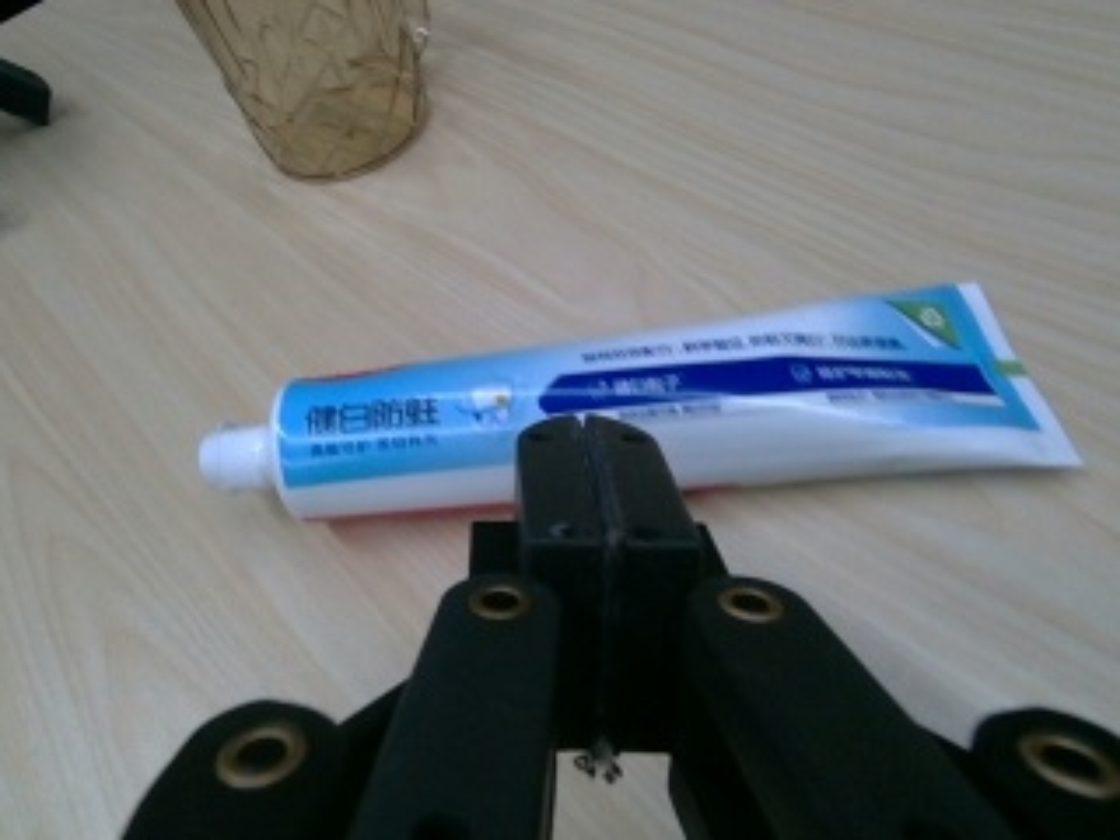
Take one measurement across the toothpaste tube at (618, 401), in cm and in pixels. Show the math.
Actual size: about 20.5 cm
Edges: (219, 429), (1026, 374)
Apparent size = sqrt((1026 - 219)^2 + (429 - 374)^2) = 809 px
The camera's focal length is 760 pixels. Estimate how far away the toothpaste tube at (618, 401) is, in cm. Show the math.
Depth = focal length * actual size / apparent size = 760 * 20.5 / 809 = 19.3 cm
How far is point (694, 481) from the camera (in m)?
0.18
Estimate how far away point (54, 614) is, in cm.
21.0
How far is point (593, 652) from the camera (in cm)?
7.9
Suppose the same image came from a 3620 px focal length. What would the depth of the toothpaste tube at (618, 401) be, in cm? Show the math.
Depth = focal length * actual size / apparent size = 3620 * 20.5 / 809 = 91.7 cm
